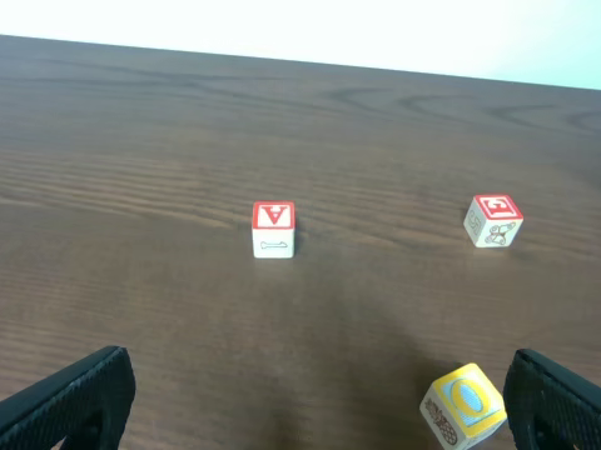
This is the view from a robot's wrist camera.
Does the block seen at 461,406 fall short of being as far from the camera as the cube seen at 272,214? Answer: yes
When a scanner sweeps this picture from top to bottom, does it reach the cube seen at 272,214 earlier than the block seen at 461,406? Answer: yes
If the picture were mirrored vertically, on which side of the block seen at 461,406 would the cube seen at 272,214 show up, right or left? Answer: left
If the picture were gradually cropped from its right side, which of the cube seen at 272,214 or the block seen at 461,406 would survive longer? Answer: the cube
